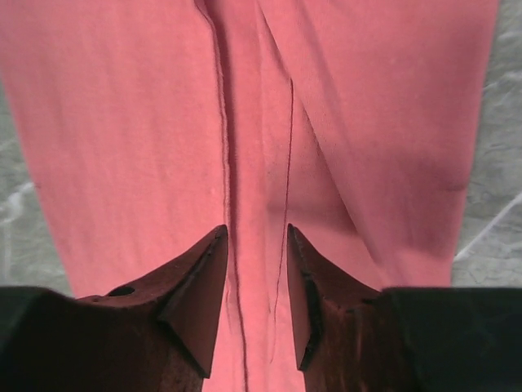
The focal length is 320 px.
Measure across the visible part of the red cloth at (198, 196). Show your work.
Physical size: about 26.3 cm
Opposite edges: (38, 196), (464, 196)
Size in the image = 464 - 38 = 426 px
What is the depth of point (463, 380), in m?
0.028
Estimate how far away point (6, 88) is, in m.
0.192
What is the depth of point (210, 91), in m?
0.165
